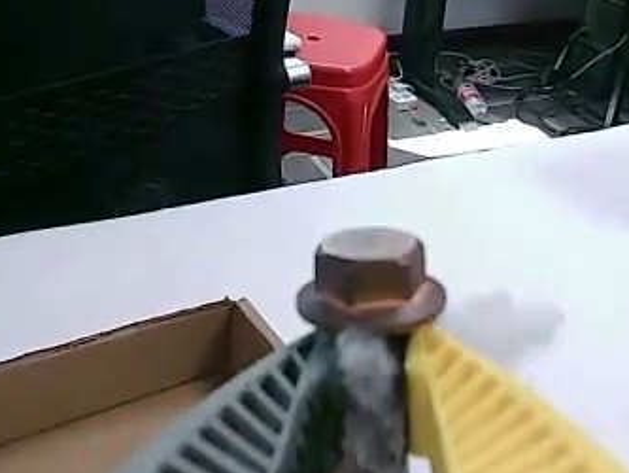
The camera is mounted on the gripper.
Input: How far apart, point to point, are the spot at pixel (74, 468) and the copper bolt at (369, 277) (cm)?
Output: 29.1
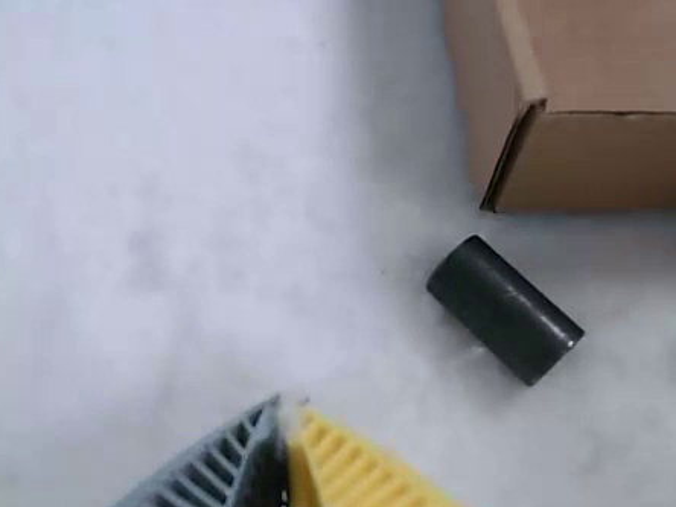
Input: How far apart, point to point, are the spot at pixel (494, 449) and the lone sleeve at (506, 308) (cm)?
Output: 3.4
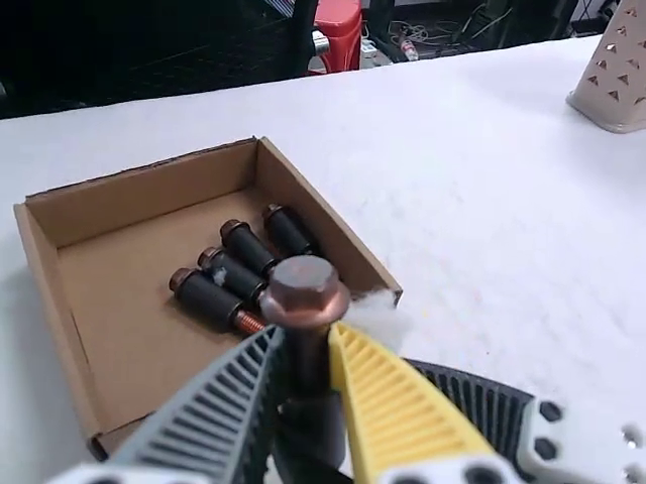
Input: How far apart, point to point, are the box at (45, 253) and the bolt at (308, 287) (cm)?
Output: 20.4
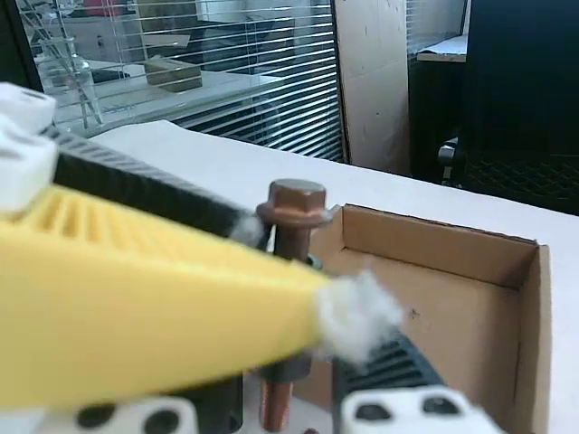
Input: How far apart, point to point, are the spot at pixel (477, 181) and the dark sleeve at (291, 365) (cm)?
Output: 71.4
